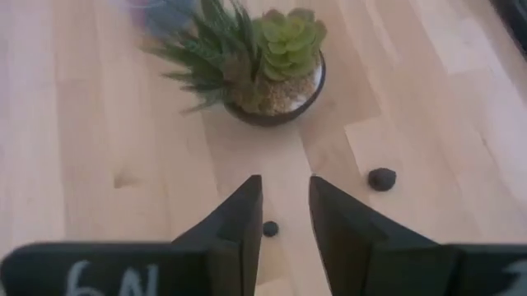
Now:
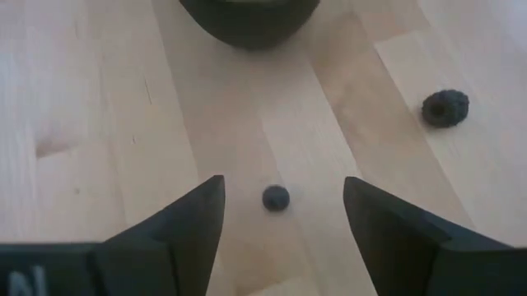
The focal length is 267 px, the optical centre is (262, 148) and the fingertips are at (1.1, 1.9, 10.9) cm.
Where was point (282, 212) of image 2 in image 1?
[273, 237]
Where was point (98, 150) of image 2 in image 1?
[155, 186]
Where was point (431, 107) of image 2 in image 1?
[372, 178]
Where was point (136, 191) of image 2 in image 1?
[180, 216]
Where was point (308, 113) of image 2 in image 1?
[296, 173]
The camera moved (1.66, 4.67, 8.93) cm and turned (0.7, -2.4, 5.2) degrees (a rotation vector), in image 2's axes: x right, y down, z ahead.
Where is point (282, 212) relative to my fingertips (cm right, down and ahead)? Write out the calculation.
In image 1: (273, 237)
Lens distortion: small
With the camera's turn undone = (273, 237) rotated by (-0.7, 2.4, -5.2) degrees = (293, 239)
Parallax in y = 239 - 212 = 27 px
Pixels from centre = 239 - 148 = 91 px
Depth = (focal length * move down - pixels from centre * move ahead) / parallax = (267 * 4.67 - 91 * 8.93) / 27 = (1246.89 - 812.63) / 27 = 434.26 / 27 = 16.1 cm
Right of the camera = (x - centre x) * depth / focal length = (282 - 262) * 16.1 / 267 = 1.2 cm
Down from the camera = (y - centre y) * depth / focal length = (212 - 148) * 16.1 / 267 = 3.9 cm
From the fingertips = (right, down, depth) - fingertips = (1.2, 3.9, 16.1) - (1.1, 1.9, 10.9) = (0.1, 2.0, 5.2) cm
Between the fingers? no
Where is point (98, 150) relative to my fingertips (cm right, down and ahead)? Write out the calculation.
In image 1: (155, 186)
Lens distortion: small
With the camera's turn undone = (155, 186) rotated by (-0.7, 2.4, -5.2) degrees = (172, 198)
Parallax in x = 172 - 98 = 74 px
Pixels from centre = 172 - 262 = -90 px
Depth = (focal length * move right - pixels from centre * move ahead) / parallax = (267 * 1.66 - (-90) * 8.93) / 74 = (443.22 - (-803.7)) / 74 = 1246.92 / 74 = 16.9 cm
Right of the camera = (x - centre x) * depth / focal length = (98 - 262) * 16.9 / 267 = -10.4 cm
Down from the camera = (y - centre y) * depth / focal length = (150 - 148) * 16.9 / 267 = 0.1 cm
From the fingertips = (right, down, depth) - fingertips = (-10.4, 0.1, 16.9) - (1.1, 1.9, 10.9) = (-11.5, -1.8, 6.0) cm
Between the fingers? no
